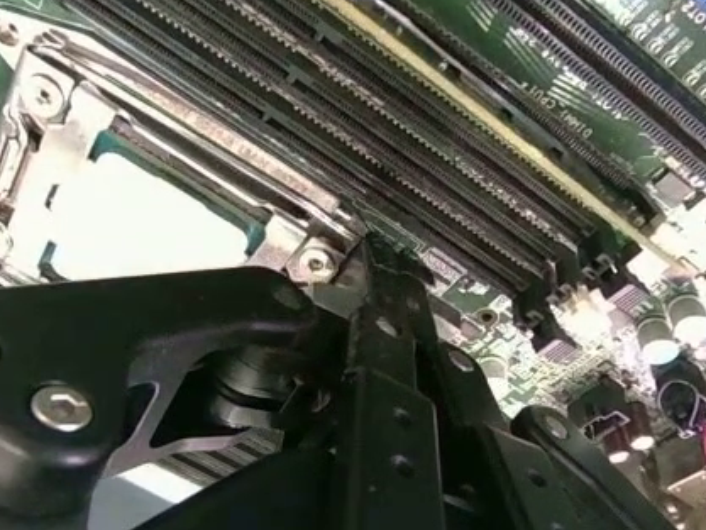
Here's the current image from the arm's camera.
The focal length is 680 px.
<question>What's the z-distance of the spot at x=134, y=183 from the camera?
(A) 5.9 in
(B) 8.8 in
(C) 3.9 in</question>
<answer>(A) 5.9 in</answer>
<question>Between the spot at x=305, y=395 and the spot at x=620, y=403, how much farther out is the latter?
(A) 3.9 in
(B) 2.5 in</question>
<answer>(B) 2.5 in</answer>
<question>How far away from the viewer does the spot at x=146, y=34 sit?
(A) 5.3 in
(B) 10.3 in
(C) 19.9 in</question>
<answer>(A) 5.3 in</answer>
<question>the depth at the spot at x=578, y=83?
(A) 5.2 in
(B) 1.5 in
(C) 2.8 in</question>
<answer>(A) 5.2 in</answer>
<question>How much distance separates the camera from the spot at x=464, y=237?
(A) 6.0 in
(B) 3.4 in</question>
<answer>(A) 6.0 in</answer>
